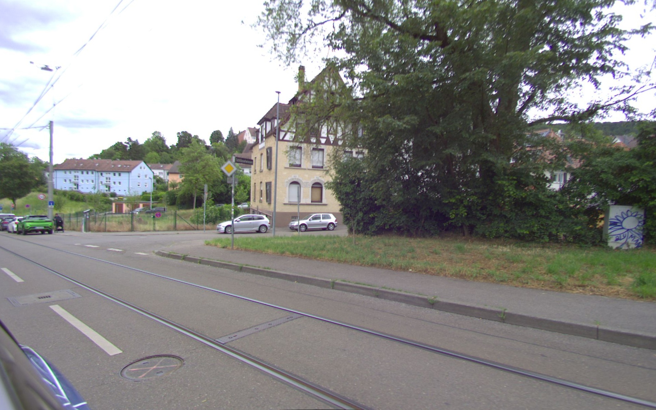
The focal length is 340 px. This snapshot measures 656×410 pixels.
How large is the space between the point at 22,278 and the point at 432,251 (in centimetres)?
1008

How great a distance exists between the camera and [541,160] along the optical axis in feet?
35.0

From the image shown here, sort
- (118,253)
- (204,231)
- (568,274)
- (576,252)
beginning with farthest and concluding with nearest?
1. (204,231)
2. (118,253)
3. (576,252)
4. (568,274)

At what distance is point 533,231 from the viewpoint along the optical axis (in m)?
10.3

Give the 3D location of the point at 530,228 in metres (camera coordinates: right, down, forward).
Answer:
(6.24, 0.73, 10.26)

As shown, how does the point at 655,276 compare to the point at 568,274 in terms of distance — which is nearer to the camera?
the point at 655,276

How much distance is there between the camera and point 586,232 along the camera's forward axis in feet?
32.2

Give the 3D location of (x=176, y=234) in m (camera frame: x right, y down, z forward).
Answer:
(-11.09, 2.28, 25.73)

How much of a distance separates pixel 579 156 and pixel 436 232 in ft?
15.7

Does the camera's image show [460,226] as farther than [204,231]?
No

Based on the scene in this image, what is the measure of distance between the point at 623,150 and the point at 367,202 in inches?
312

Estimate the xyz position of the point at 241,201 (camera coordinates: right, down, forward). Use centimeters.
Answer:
(-1828, -58, 7648)

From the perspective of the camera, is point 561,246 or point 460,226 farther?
point 460,226

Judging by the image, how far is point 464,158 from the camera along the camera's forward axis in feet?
35.8

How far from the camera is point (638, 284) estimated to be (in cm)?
550

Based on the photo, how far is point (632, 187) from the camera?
8.95 metres

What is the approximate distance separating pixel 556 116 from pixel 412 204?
5.96 metres

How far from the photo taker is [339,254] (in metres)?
9.27

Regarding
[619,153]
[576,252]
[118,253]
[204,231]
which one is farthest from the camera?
[204,231]

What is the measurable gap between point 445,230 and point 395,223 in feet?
5.82

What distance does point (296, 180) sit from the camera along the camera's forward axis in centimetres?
3114

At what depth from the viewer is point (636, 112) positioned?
11.4m

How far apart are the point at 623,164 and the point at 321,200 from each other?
81.3 ft
